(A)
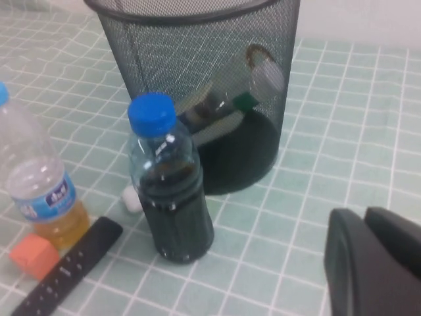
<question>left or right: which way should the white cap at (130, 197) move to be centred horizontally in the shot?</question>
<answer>right</answer>
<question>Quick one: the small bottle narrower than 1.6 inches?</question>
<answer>No</answer>
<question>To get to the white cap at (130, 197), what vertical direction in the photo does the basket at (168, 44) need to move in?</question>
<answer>down</answer>
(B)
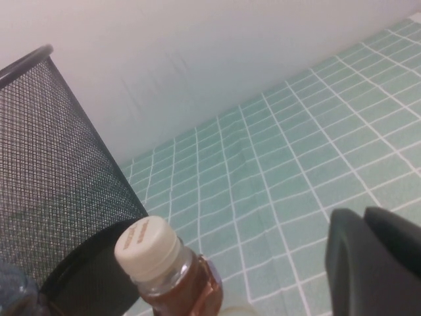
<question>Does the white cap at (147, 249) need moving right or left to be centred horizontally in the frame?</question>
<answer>right</answer>
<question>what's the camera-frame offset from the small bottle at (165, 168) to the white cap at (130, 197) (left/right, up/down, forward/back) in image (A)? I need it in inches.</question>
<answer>2.5 to the left, 1.5 down, 6.0 forward</answer>
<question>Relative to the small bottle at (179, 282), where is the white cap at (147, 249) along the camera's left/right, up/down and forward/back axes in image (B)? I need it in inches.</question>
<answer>0.6 to the left, 0.8 up, 0.4 back</answer>
